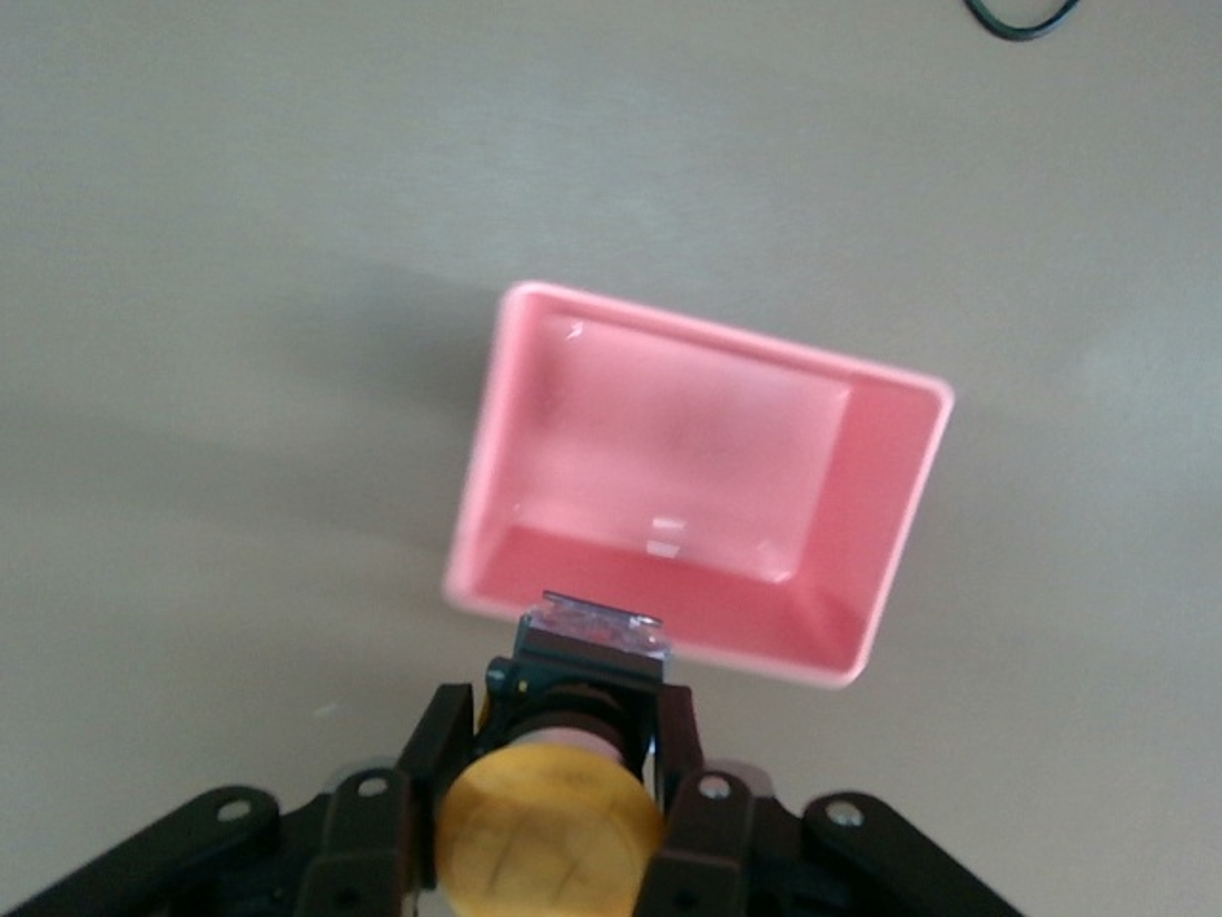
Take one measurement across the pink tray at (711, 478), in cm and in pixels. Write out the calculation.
Physical size ≈ 14.6 cm
Edge pixels: (475, 440), (905, 532)
Apparent size = √((905 − 475)² + (532 − 440)²) = 440 px
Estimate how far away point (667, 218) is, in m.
0.286
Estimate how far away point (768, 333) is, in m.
0.297
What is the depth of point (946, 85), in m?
0.277
